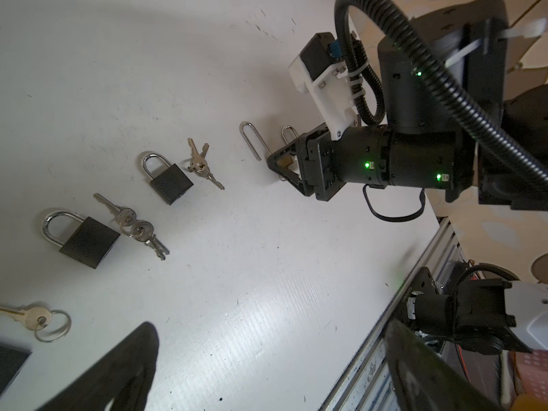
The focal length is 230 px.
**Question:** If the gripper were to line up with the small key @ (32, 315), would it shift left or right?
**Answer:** left

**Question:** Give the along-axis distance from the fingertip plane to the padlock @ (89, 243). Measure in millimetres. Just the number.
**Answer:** 96

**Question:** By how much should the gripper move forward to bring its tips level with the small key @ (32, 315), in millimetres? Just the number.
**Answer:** 58

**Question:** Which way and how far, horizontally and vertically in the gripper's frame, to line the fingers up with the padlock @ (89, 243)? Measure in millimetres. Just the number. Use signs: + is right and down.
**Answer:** -149, 23

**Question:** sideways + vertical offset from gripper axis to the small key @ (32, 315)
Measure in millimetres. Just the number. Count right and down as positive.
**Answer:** -176, 56

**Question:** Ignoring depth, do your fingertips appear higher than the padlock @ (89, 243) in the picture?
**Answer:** no

